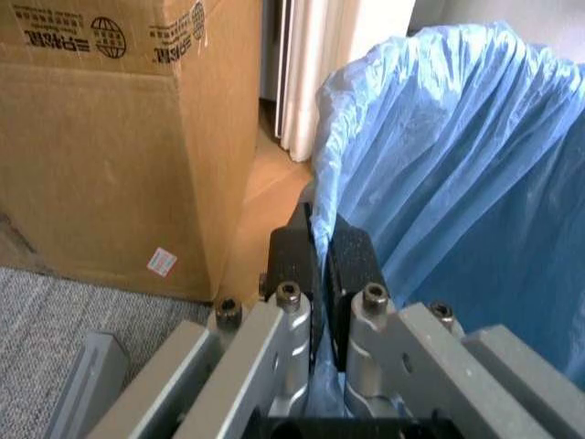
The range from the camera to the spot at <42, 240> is 41cm.
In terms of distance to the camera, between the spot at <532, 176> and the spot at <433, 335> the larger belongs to the spot at <532, 176>.
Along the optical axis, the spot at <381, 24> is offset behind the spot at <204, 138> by 14cm.
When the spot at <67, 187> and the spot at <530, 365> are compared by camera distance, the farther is the spot at <67, 187>.
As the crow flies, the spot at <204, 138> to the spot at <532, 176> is 30cm.
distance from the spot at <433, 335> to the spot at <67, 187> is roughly 40cm
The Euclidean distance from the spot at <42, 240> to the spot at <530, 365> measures 53cm.
